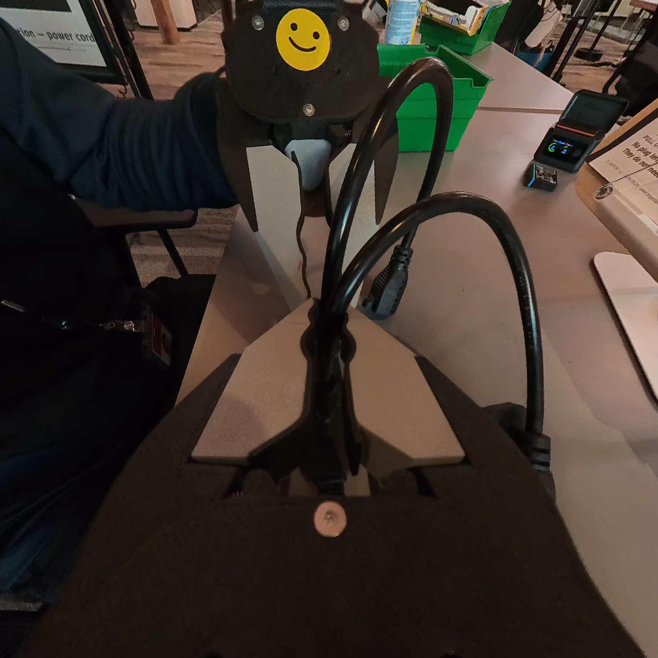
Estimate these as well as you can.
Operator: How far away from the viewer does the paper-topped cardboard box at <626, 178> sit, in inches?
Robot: Close to 9.8 in.
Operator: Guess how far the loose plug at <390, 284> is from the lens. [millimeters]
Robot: It's 241 mm away.
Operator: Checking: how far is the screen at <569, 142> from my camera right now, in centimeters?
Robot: 44.6 cm, roughly.
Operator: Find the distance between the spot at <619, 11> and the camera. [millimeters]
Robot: About 4229 mm.
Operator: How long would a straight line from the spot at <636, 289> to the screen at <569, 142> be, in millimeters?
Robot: Close to 296 mm.
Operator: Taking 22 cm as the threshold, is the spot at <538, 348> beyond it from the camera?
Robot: no
